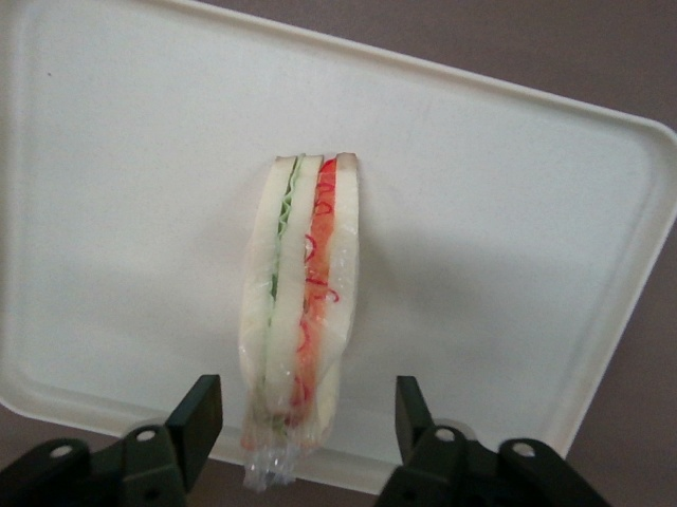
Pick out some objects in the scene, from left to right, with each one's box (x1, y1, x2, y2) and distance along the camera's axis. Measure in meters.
white tray: [0, 0, 677, 492], 0.240 m
wrapped sandwich: [239, 153, 359, 490], 0.189 m

